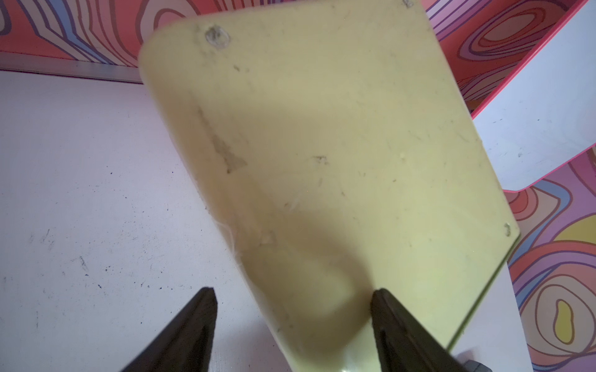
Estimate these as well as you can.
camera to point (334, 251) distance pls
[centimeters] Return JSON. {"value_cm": 8.9}
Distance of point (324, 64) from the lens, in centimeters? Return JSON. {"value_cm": 10.8}
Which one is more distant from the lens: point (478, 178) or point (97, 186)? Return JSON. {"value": "point (97, 186)"}
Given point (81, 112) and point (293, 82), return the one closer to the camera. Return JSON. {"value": "point (293, 82)"}
